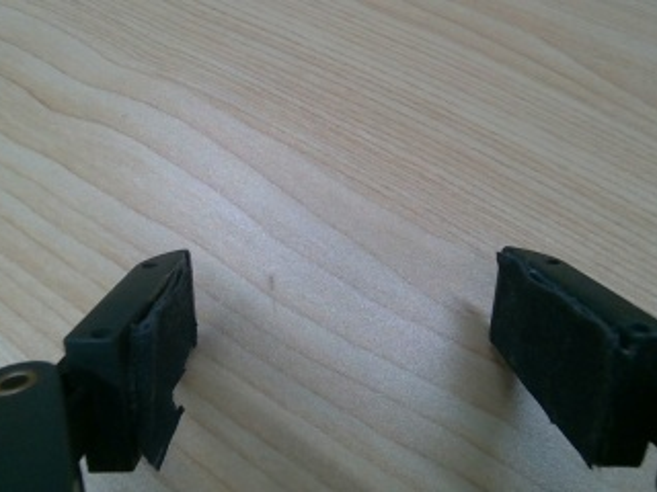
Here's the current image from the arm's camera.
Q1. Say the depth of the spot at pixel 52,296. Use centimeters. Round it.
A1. The camera sees the spot at pixel 52,296 at a depth of 11cm.

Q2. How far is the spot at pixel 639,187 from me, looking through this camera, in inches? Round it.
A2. The camera sees the spot at pixel 639,187 at a depth of 5in.

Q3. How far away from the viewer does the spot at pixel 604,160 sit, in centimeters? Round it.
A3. The camera is separated from the spot at pixel 604,160 by 14cm.

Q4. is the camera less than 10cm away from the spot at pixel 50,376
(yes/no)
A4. Yes

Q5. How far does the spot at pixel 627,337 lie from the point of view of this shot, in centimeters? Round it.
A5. The z-distance from the camera to the spot at pixel 627,337 is 6cm.

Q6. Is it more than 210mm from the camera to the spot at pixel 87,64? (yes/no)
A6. No

